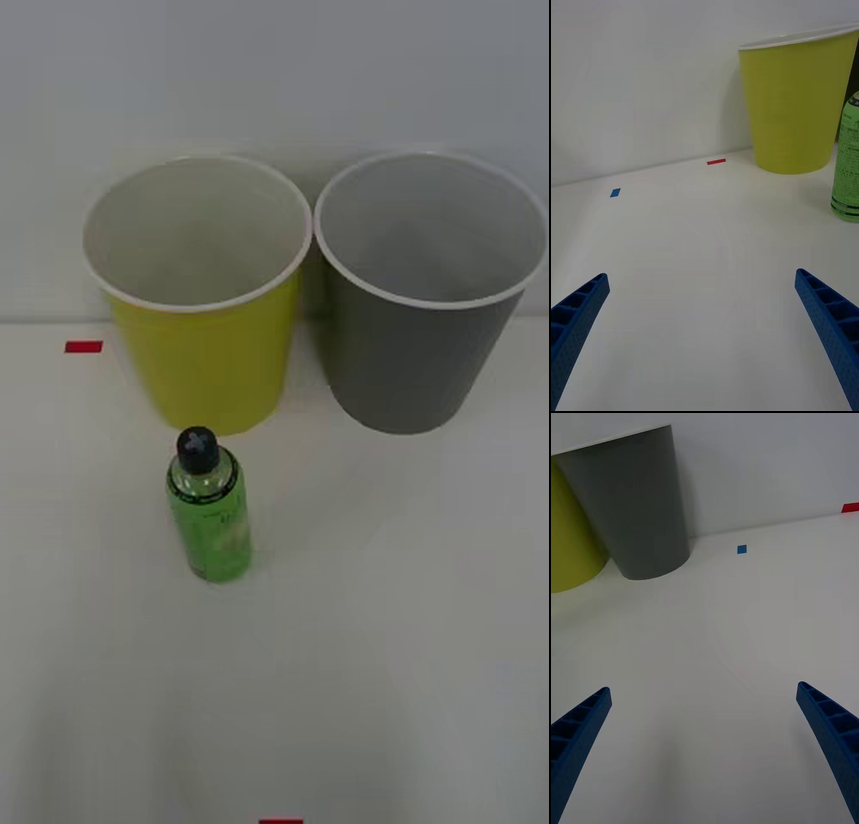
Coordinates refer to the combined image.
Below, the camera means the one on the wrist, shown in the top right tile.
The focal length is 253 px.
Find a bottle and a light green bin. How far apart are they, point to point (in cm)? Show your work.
Bottle: at (847, 160), depth ≈ 32.0 cm
Light green bin: at (796, 103), depth ≈ 41.3 cm
Offset in the image plane ≈ 11.7 cm
Depth offset = 41.3 − 32.0 = 9.3 cm
Distance = √(offset in the image plane² + depth offset²) = √(11.7² + 9.3²) = 14.9 cm
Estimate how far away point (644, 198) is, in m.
0.520
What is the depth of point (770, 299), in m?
0.272
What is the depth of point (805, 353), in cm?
21.8
